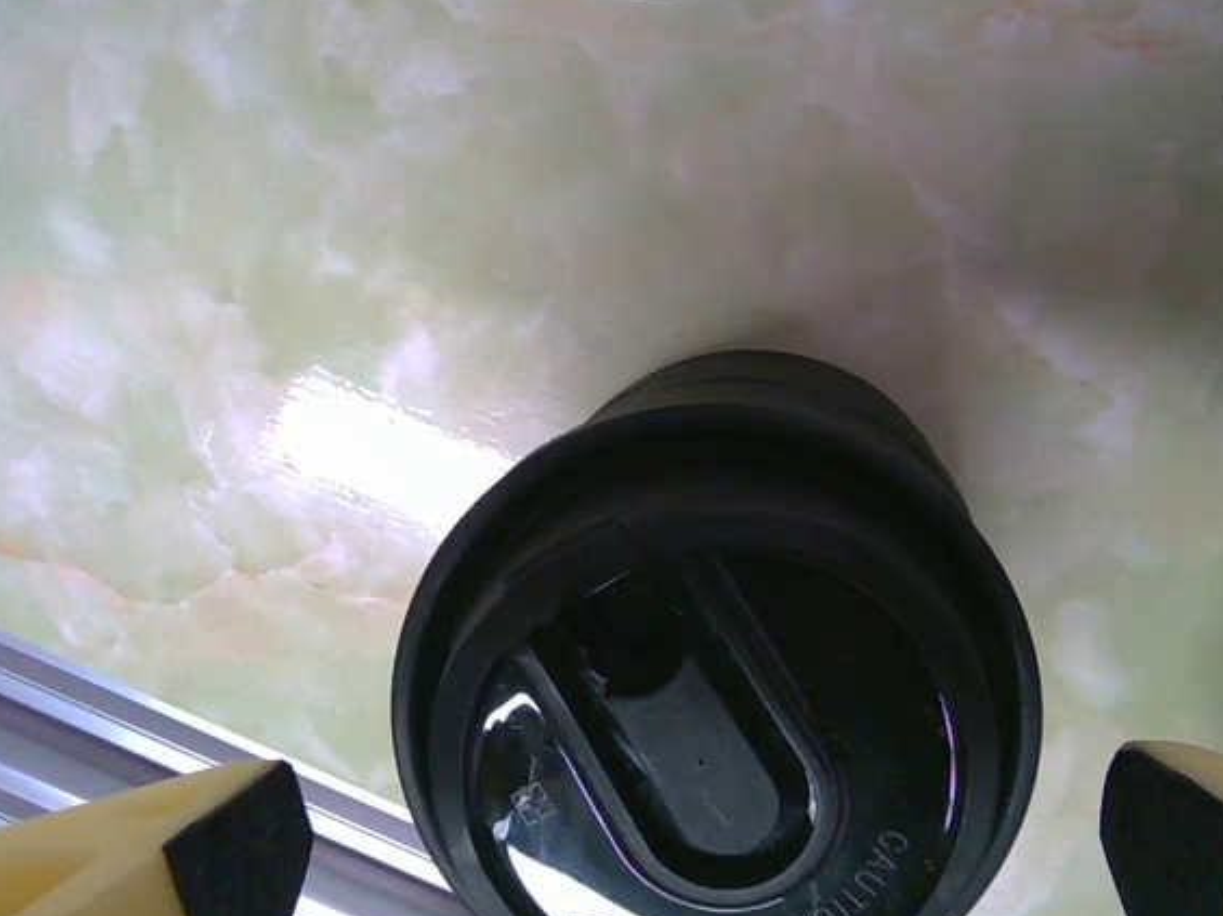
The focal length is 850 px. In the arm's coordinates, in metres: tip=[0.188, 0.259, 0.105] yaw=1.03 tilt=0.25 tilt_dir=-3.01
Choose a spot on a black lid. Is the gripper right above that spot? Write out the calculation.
Black lid: pixel (717, 676)
Where the gripper would land: (713, 748)
Offset right in the image ~ 0.000 m
Offset up in the image ~ 0.009 m
Image right, in the arm's axes = (cos(yaw), sin(yaw)) = (cos(1.03), sin(1.03)) = (0.515, 0.857)
Image up, in the arm's axes = (-sin(yaw), cos(yaw)) = (-0.857, 0.515)
Move = offset right * image right + offset up * image up = 0.000 * (0.515, 0.857) + 0.009 * (-0.857, 0.515) = (-0.008, 0.005) m
Goal = tip + move = (0.188, 0.259) + (-0.008, 0.005) = (0.180, 0.264) m
Distance to move = sqrt((-0.008)**2 + 0.005**2) = 0.009 m
Lined up (within 0.02 m)? 0.009 < 0.02, so yes
